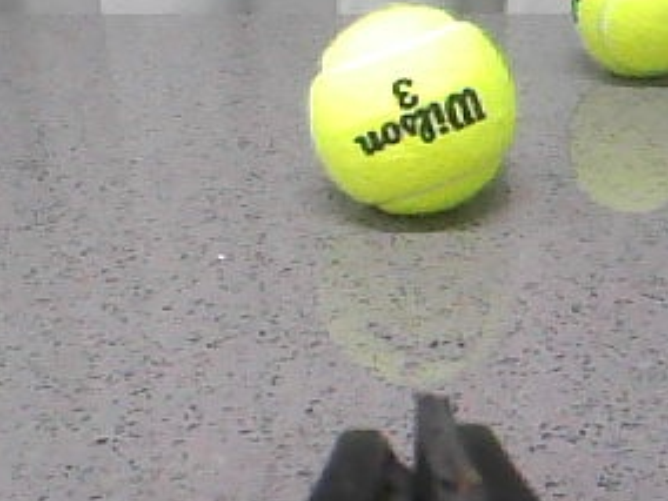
Now determine: point [657, 396] or point [516, 306], which is farther from the camera? It's point [516, 306].
Need depth of point [217, 302] from the camera. I need it in centimeters. Depth: 34 centimetres.
How far is point [90, 198] from point [603, 424]? I need it in centimeters. It comes to 22 centimetres.
Where along the depth axis is point [90, 198], counting from the camera? I need it in centimeters. Roughly 42 centimetres.
What's the depth of point [441, 363] in this frame? I need it in centimeters. Roughly 30 centimetres from the viewpoint.
At what distance from the camera does point [603, 424] appear? I need it in centimeters. Roughly 27 centimetres.
From this vantage point, how far off is point [551, 424]? I need it in centimeters. Roughly 27 centimetres.
